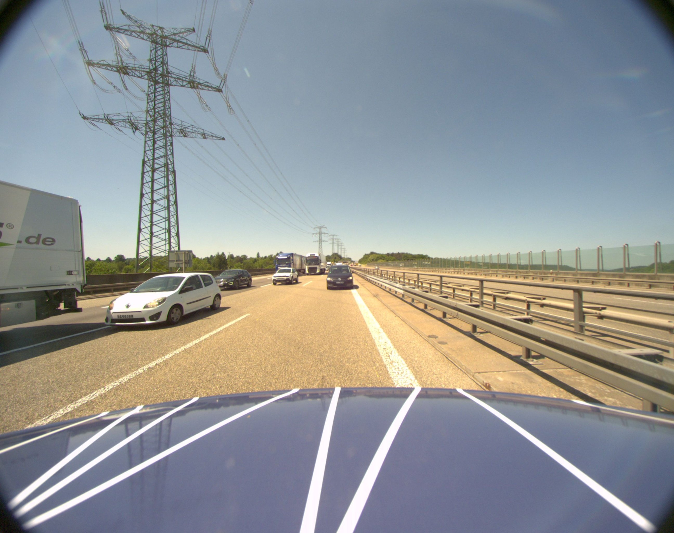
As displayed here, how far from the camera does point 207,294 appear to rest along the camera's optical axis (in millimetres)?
8503

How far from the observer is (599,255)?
871 inches

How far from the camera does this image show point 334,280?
1505 centimetres

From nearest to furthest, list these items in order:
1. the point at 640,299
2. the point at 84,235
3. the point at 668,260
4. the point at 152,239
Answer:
the point at 84,235 < the point at 640,299 < the point at 668,260 < the point at 152,239

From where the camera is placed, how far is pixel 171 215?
56.8 meters

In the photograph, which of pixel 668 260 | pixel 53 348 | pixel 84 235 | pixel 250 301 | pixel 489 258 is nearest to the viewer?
pixel 53 348

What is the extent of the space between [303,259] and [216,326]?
4346 cm

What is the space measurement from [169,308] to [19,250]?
3276 mm

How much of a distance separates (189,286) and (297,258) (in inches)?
1367

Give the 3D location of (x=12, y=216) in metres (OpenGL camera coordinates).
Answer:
(-7.47, 1.20, -5.43)

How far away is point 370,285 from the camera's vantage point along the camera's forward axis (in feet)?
58.0

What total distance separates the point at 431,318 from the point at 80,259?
10.3 meters

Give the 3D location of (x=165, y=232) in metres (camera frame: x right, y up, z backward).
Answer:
(-37.72, 8.03, -51.67)

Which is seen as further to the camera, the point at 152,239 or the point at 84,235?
the point at 152,239

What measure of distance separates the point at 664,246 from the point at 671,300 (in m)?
8.60

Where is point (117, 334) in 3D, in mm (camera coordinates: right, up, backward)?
(-6117, -1795, -6552)

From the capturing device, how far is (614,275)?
20860mm

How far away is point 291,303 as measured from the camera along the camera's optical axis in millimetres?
10754

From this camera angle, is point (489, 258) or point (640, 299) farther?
point (489, 258)

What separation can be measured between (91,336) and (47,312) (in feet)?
4.73

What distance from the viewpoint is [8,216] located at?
536cm

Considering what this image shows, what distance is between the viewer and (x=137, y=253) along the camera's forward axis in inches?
1972

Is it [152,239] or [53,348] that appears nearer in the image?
[53,348]
